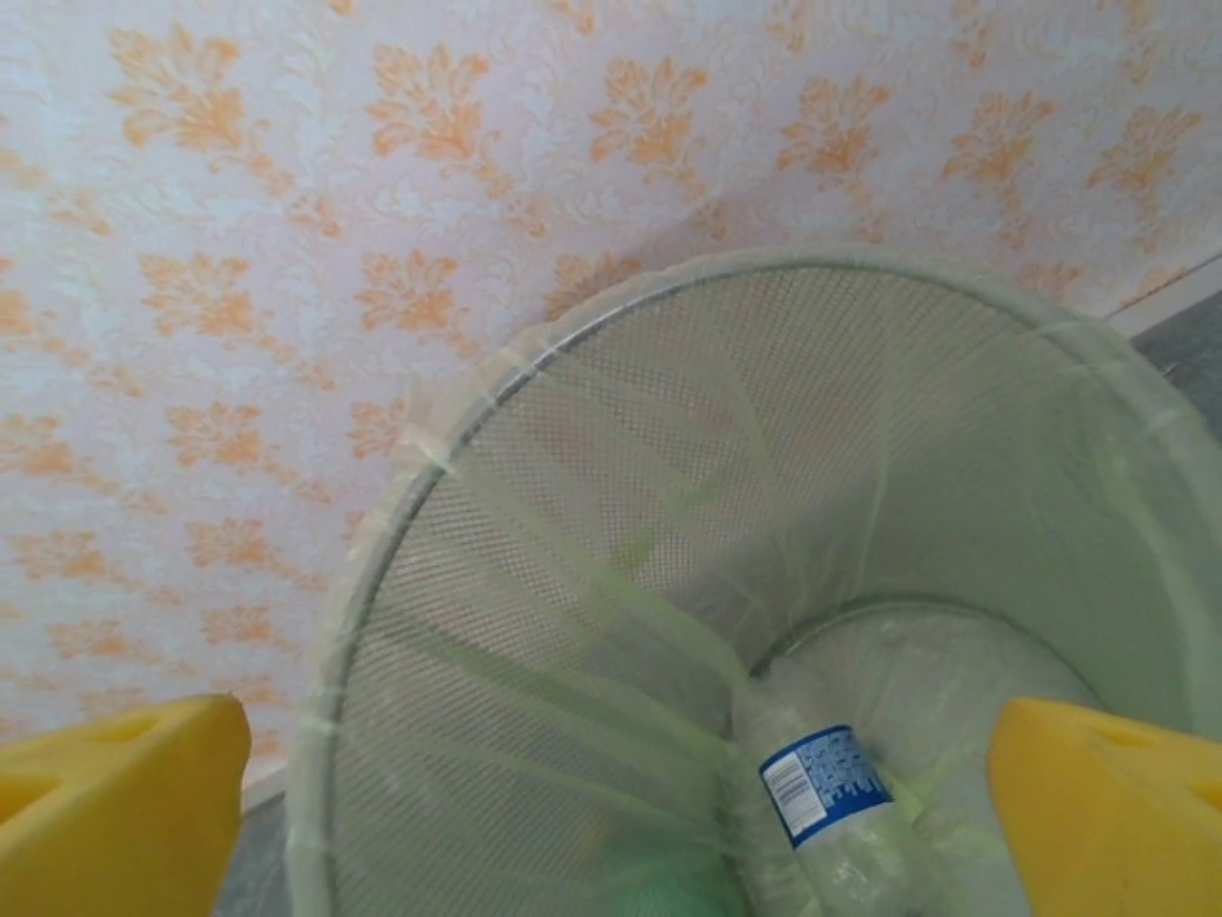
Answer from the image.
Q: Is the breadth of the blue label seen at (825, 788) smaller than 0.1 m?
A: yep
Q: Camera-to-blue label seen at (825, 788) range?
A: 0.370 m
